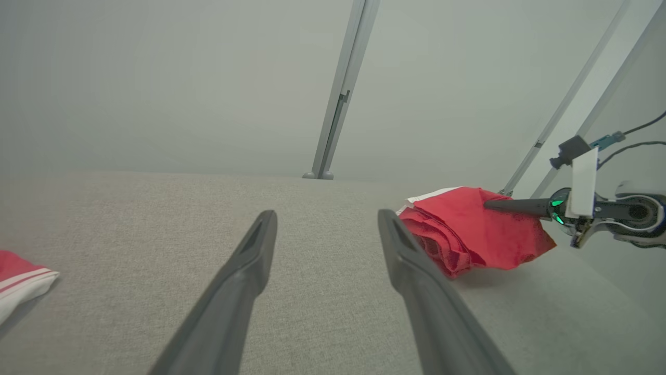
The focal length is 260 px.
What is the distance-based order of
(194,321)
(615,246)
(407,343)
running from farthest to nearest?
(615,246), (407,343), (194,321)

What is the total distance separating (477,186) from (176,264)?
1226mm

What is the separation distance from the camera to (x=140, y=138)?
58.8 cm

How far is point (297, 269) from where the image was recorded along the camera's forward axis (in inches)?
10.87

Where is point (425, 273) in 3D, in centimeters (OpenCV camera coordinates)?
(2.6, 2.6, 7.2)

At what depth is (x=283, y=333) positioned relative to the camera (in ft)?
0.702

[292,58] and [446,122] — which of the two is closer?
[292,58]

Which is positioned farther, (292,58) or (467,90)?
(467,90)

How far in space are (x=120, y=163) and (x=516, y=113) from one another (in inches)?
51.91

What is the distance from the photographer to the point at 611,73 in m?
0.913

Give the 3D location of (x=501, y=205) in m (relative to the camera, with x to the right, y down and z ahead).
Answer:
(0.238, 0.034, 0.359)

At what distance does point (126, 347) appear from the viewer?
6.93 inches

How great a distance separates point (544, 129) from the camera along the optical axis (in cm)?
109.8

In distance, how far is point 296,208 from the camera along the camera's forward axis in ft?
1.252

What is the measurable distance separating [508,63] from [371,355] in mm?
1025

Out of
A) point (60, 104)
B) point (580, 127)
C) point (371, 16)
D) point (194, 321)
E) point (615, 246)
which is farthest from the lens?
point (580, 127)

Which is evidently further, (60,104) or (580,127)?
(580,127)

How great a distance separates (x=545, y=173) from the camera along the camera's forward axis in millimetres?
1093

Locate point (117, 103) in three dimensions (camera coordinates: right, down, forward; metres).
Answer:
(-0.461, -0.168, 0.535)

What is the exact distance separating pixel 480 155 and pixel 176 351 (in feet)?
3.965

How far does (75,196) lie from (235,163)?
41.8 cm

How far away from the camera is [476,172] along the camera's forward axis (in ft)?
3.651

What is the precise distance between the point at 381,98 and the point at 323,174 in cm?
29.9
